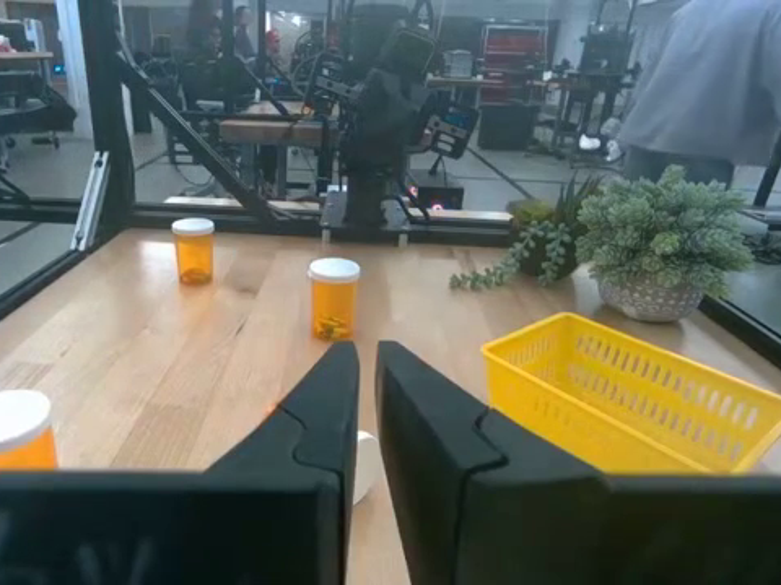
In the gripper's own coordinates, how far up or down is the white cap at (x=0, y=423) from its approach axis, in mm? down by 94 millimeters
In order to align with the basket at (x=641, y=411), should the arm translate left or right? right
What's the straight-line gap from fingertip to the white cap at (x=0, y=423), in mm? approx. 222 millimeters
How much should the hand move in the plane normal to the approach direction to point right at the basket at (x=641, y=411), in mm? right by 225 millimeters, down by 157 millimeters
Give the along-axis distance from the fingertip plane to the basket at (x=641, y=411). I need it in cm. approx. 22.6 centimeters
